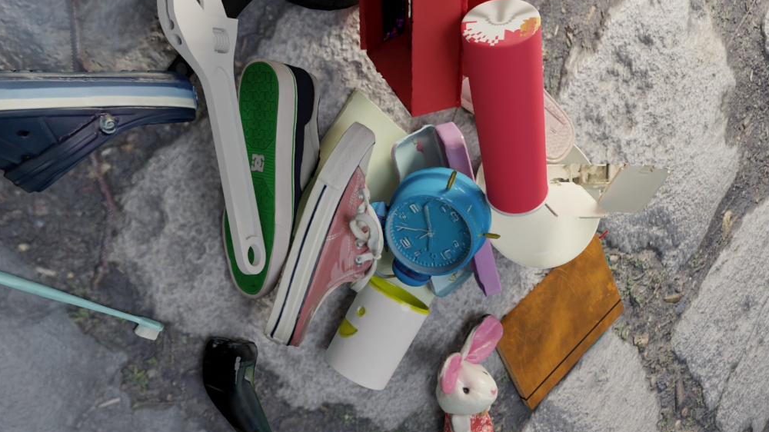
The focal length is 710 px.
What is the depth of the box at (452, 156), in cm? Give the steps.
Edges: (442, 123), (486, 295)
Real size across the line of sight ≈ 21.2 cm
Size in the image = √((486 - 442)² + (295 - 123)²) = 178 px
Depth = focal length × real size / size in the image = 710 × 21.2 / 178 = 84.6 cm
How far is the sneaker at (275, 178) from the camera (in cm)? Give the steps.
Edges: (281, 62), (254, 297)
Real size across the line of sight ≈ 23.8 cm
Size in the image = √((281 - 254)² + (297 - 62)²) = 237 px
Depth = focal length × real size / size in the image = 710 × 23.8 / 237 = 71.3 cm
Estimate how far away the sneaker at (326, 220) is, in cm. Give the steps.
Edges: (365, 125), (295, 346)
Real size across the line of sight ≈ 23.6 cm
Size in the image = √((365 - 295)² + (346 - 125)²) = 232 px
Depth = focal length × real size / size in the image = 710 × 23.6 / 232 = 72.2 cm
